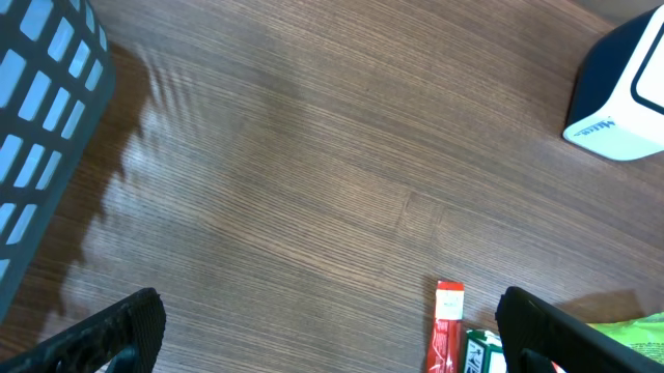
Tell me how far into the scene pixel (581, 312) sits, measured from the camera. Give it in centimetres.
33.4cm

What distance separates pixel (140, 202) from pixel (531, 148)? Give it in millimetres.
376mm

